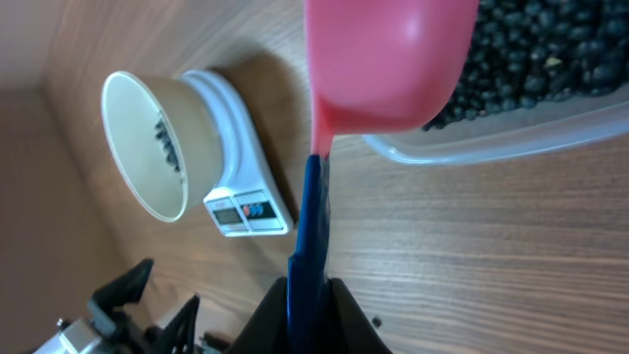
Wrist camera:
Please report the distance between the lens and pixel (469, 247).
roughly 260 mm
Please report the distance between the lens and pixel (49, 168).
roughly 889 mm
Please report the distance between the lens and pixel (543, 242).
roughly 224 mm
Please report the distance between the lens and pixel (517, 294).
roughly 249 mm
Please report the distance between the lens and pixel (25, 331).
roughly 814 mm
Please report the distance between the lens and pixel (524, 49).
roughly 174 mm
What's the distance between pixel (524, 49) and pixel (260, 93)?
roughly 246 mm
Find the real distance, not the image one, between pixel (543, 242) and pixel (49, 168).
roughly 1123 mm
